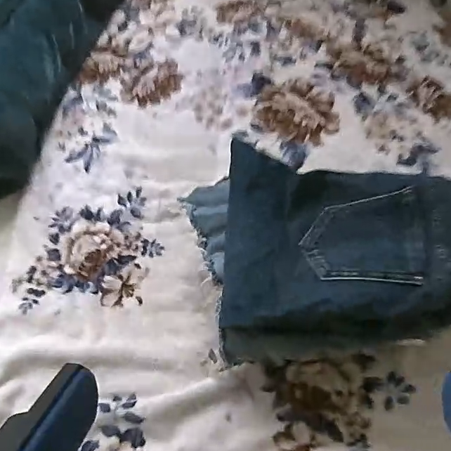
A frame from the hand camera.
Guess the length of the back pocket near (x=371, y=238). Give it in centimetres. It comes to about 12.9 cm.
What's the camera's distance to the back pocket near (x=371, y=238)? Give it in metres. 0.436 m.
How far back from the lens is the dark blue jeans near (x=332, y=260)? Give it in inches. Its depth is about 17.1 in.
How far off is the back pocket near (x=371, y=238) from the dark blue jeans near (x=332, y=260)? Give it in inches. Close to 1.8 in.
